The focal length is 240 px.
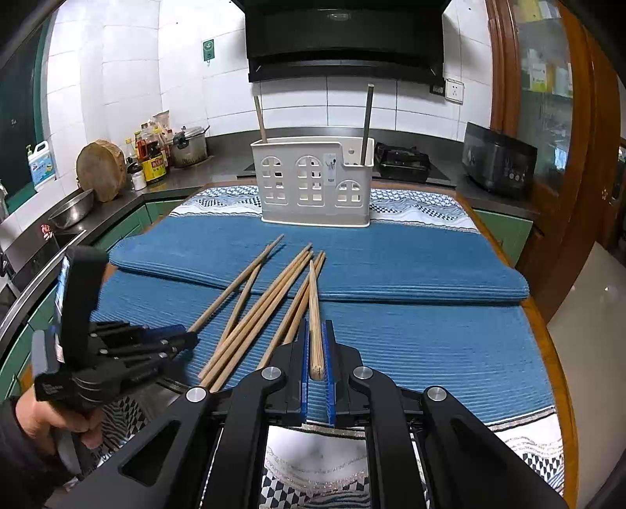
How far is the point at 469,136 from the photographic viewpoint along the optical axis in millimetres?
678

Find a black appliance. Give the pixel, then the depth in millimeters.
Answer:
(497, 161), 571 millimeters

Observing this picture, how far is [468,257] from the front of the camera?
31.5 cm

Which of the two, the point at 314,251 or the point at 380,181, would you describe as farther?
the point at 380,181

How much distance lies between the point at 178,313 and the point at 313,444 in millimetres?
221

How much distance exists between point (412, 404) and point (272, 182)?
1.216 ft

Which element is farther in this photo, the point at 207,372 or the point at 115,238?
the point at 115,238

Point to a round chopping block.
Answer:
(101, 170)

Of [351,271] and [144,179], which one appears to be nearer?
[351,271]

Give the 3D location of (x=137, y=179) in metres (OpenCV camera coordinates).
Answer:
(-0.771, -0.385, 0.811)

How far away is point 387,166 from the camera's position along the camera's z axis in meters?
0.796

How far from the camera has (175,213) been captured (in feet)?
1.613

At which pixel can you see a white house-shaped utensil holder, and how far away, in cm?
(313, 180), 35.5 cm

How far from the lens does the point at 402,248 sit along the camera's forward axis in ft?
1.119

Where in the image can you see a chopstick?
(314, 305)

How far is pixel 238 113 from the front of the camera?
1.021 metres

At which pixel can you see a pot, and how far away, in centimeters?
[190,145], 95.6 centimeters

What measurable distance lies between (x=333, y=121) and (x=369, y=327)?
1.072 meters

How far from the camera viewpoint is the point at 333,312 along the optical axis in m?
0.262

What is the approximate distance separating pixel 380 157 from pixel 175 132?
3.813 ft

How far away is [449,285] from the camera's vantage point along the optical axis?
0.834 feet

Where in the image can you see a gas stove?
(403,161)

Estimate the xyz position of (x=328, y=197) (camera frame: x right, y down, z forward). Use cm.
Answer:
(2.6, -10.9, 36.9)
